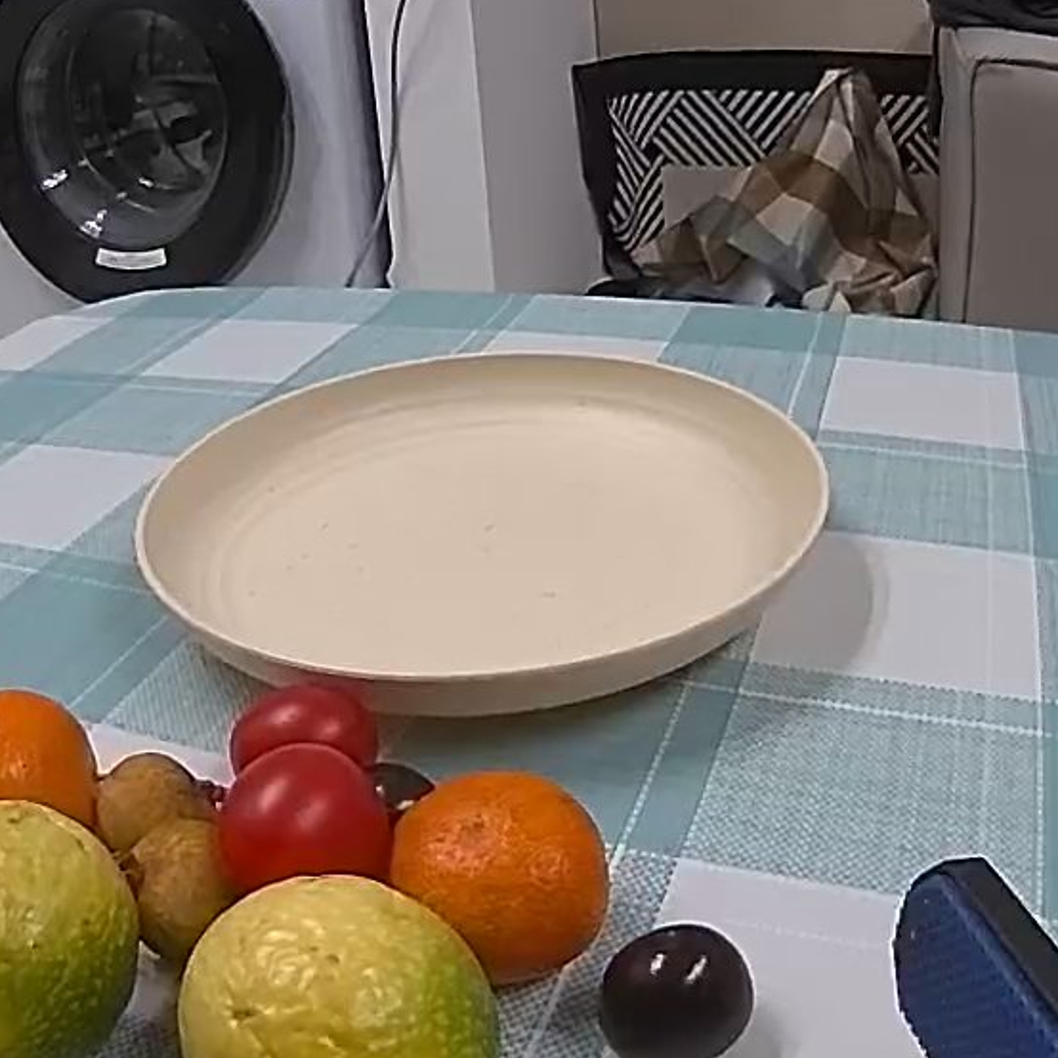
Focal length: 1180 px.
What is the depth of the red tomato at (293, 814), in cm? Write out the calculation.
True size ≈ 3.0 cm
Endpoints: (218, 822), (383, 806)
Size in the image = √((383 − 218)² + (822 − 806)²) = 166 px
Distance = focal length × true size ÷ size in the image = 1180 × 3.0 ÷ 166 = 21.3 cm
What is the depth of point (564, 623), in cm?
30.8
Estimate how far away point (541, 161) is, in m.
1.457
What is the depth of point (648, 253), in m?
1.714
